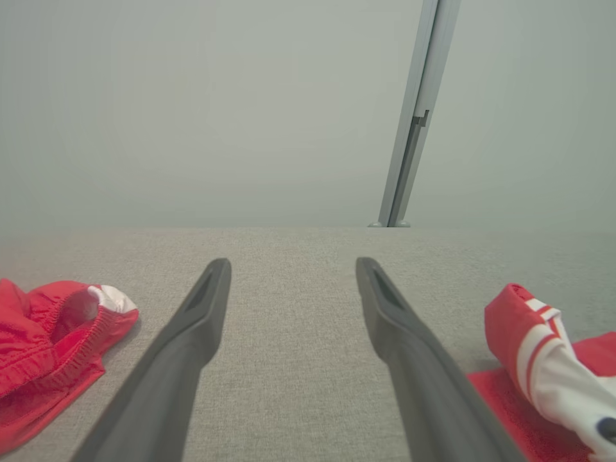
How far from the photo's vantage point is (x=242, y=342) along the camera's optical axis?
23.8 centimetres

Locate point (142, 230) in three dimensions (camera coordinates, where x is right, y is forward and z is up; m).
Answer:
(-0.220, 0.415, 0.001)

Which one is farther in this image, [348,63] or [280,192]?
[280,192]

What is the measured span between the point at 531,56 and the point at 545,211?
0.394 meters

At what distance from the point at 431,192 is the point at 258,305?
63.0cm

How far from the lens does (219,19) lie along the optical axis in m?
0.547

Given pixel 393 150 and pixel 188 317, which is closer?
pixel 188 317

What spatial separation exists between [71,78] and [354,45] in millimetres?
514

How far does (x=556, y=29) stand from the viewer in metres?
0.633

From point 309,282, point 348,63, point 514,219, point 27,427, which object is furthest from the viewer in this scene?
point 514,219

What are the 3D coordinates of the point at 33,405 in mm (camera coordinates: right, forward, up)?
(-161, 170, -103)

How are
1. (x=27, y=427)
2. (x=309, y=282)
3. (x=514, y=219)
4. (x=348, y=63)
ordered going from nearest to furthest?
1. (x=27, y=427)
2. (x=309, y=282)
3. (x=348, y=63)
4. (x=514, y=219)

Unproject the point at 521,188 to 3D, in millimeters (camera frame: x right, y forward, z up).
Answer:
(533, 797, 105)

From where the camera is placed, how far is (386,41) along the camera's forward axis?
0.609m

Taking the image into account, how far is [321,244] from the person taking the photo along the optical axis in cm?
39.5

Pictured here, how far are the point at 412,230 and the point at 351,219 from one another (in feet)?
1.038

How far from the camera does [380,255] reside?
37.8 centimetres

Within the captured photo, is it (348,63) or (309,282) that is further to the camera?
(348,63)

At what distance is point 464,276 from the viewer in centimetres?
34.2

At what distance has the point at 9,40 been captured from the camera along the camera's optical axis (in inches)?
19.56

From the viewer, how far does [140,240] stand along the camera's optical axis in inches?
15.07

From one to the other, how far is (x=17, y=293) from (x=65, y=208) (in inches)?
21.26

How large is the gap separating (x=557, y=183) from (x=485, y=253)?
588mm
